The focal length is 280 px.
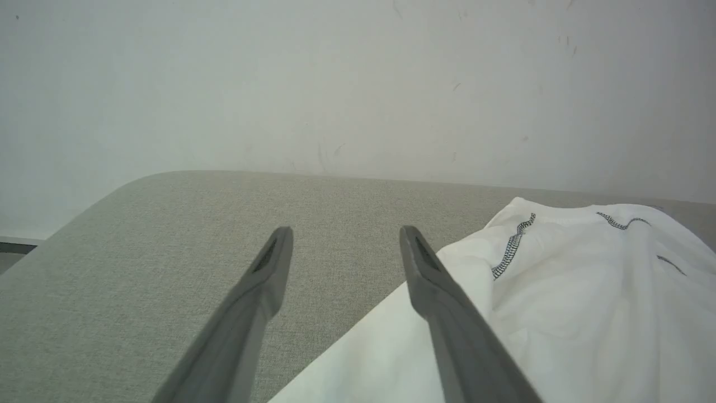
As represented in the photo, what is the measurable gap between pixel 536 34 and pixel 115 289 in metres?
0.623

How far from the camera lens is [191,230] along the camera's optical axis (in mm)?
288

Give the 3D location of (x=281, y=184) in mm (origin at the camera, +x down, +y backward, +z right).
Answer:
(-15, -387, -103)

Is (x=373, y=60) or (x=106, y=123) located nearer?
(x=373, y=60)

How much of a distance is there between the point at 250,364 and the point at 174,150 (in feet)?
2.041

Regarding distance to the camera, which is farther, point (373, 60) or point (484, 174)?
point (484, 174)

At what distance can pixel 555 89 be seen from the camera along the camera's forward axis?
46.8cm

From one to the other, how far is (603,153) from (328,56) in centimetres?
56.2

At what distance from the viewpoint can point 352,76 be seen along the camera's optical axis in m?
0.473

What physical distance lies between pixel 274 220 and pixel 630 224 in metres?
0.367

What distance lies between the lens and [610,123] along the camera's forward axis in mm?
495

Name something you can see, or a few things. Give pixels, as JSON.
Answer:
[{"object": "sleeve fabric", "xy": [559, 314]}]

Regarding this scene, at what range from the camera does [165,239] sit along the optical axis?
0.903ft

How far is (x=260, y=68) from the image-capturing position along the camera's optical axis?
471 mm

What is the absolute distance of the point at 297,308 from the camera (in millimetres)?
207

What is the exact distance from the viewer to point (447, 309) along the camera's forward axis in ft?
0.221

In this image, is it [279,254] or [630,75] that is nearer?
[279,254]

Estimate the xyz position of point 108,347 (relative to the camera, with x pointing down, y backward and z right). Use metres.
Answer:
(0.102, -0.178, -0.166)
